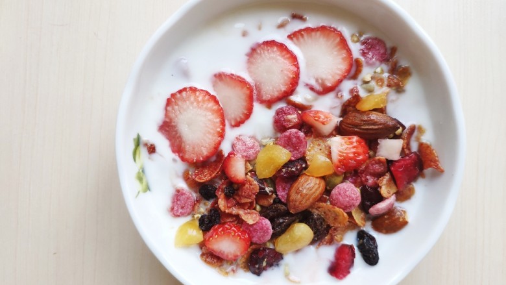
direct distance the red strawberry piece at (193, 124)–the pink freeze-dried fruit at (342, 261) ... 0.07 metres
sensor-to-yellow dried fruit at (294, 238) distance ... 0.22 metres
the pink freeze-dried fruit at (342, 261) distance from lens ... 0.22 metres
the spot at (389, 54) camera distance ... 0.23 metres
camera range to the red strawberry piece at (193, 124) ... 0.22 metres
